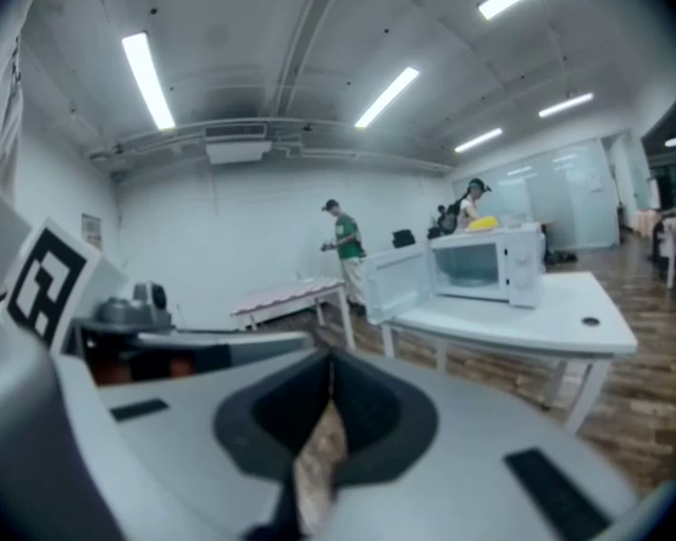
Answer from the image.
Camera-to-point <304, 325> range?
roughly 8.9 ft
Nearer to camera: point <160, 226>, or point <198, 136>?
point <198, 136>
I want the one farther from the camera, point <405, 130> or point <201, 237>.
point <405, 130>
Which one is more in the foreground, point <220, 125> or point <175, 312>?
point <220, 125>
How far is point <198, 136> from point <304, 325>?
roughly 10.9 ft
